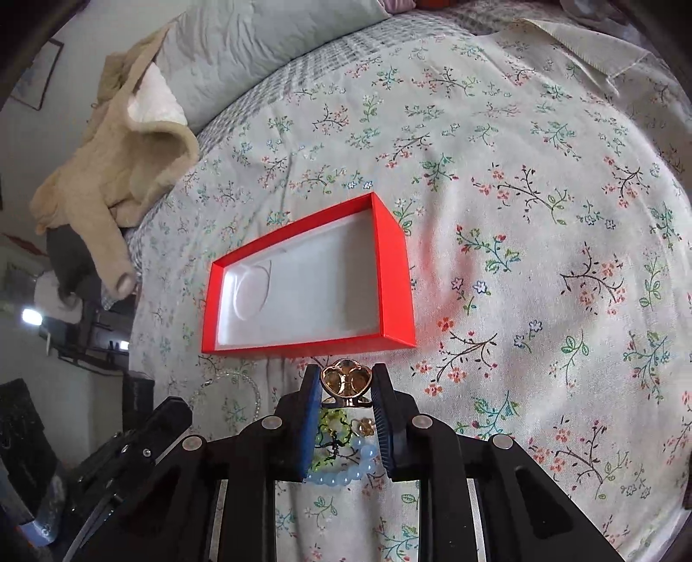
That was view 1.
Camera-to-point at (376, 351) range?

around 188 mm

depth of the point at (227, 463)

around 63 mm

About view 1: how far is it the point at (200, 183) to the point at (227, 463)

around 509 mm

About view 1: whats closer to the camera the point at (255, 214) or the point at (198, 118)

the point at (255, 214)

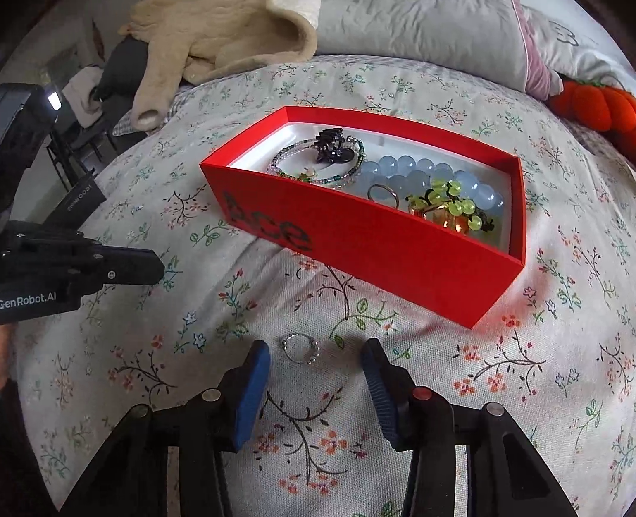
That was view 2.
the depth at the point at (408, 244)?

around 98 mm

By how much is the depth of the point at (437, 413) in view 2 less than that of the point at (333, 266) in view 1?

124 mm

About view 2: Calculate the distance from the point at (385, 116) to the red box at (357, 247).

around 98 mm

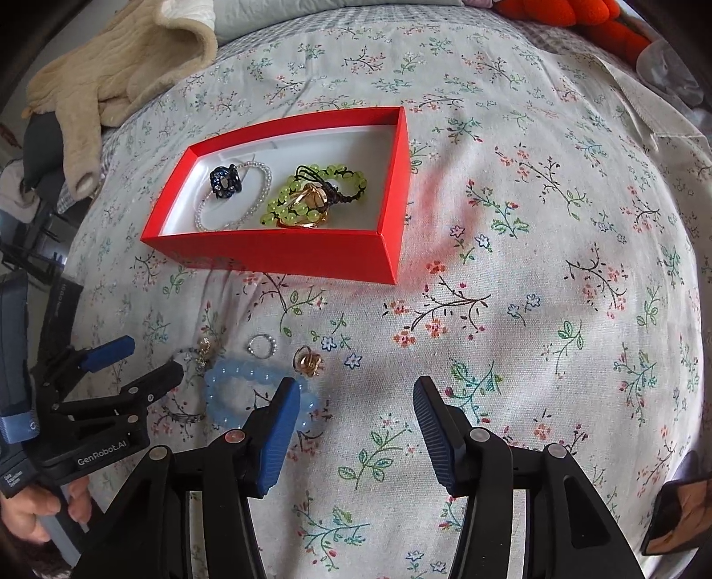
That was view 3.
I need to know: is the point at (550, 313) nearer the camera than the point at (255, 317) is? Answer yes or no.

yes

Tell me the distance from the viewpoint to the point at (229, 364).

around 164 mm

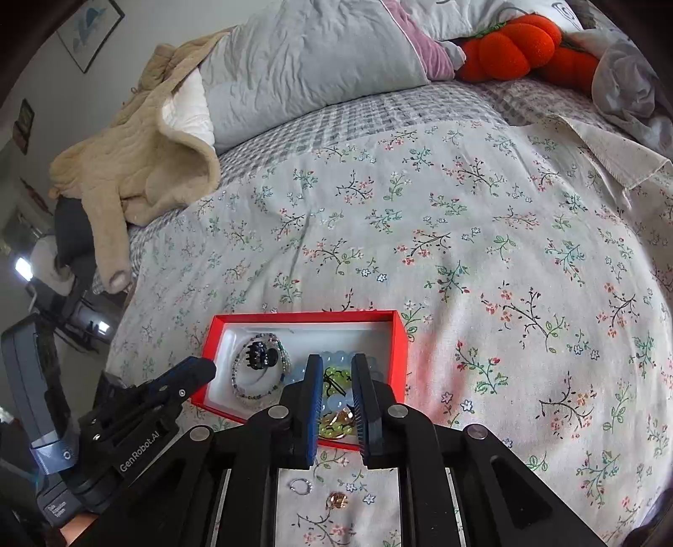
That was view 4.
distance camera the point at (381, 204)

around 321 mm

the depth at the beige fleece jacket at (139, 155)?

around 627 mm

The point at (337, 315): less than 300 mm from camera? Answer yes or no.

yes

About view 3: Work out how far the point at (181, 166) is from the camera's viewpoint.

around 166 mm

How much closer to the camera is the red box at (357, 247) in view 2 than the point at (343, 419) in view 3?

23 mm

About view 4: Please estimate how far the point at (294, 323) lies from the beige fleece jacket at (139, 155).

around 960 mm

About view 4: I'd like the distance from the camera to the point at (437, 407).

around 174 mm

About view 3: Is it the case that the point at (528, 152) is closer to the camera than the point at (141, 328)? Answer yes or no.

yes

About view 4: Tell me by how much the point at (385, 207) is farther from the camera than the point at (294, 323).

around 104 mm

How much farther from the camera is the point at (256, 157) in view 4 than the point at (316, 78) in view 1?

164 mm

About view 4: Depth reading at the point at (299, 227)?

around 363 mm

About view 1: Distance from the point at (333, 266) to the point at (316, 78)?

around 353 mm

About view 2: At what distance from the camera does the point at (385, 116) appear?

around 147 mm

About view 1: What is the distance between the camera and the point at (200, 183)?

around 414 mm

